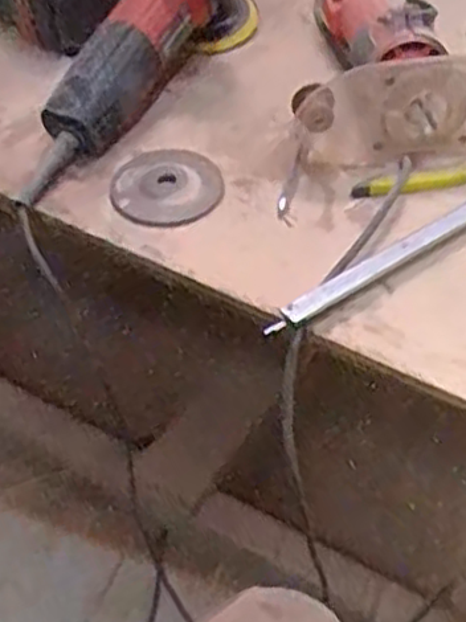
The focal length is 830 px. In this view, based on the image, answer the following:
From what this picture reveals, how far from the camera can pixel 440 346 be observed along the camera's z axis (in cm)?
54.7

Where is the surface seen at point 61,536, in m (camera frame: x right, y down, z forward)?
(-0.248, 0.326, 1.206)

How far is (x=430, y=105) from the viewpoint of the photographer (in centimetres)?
63.7

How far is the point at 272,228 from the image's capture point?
62.1cm

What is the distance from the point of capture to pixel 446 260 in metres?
0.590

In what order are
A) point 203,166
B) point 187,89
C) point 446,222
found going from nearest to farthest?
point 446,222, point 203,166, point 187,89

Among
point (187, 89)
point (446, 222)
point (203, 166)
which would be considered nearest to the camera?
point (446, 222)

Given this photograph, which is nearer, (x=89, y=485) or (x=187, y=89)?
(x=187, y=89)

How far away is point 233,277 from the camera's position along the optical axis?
60.5cm

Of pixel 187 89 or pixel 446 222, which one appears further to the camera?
pixel 187 89

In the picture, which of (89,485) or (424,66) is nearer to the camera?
(424,66)

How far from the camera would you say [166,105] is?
0.735 meters

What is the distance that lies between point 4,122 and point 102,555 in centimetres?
69.6

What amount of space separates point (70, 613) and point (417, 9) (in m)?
0.888

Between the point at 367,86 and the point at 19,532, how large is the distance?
0.877 meters

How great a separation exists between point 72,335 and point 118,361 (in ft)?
0.270

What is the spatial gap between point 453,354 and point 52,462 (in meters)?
0.834

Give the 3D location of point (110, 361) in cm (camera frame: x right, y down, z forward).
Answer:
(-17.6, 7.3, 119.5)

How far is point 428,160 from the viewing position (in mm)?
659

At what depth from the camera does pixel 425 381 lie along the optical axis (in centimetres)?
52.4

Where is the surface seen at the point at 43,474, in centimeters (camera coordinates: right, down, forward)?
(-28.3, 24.3, 123.7)

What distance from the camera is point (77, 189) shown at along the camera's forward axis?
646mm
